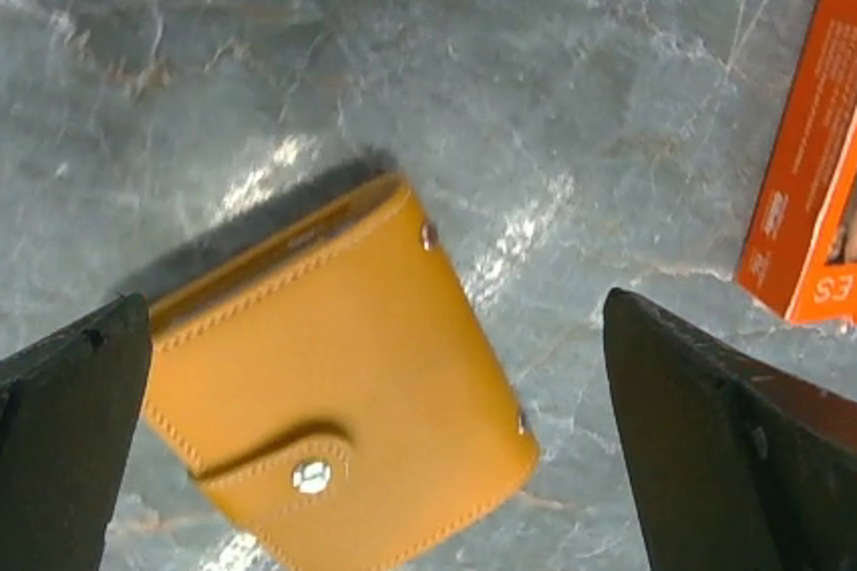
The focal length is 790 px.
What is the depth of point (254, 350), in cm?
18.1
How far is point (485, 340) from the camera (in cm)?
21.1
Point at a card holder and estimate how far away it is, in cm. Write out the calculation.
Location: (328, 393)
Opposite edges: (195, 480), (475, 321)
Apparent size = √((475 - 195)² + (480 - 321)²) = 322 px
Real size ≈ 8.0 cm
Depth = focal length · real size / apparent size = 790 · 8.0 / 322 = 19.6 cm
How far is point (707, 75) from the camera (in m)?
0.20
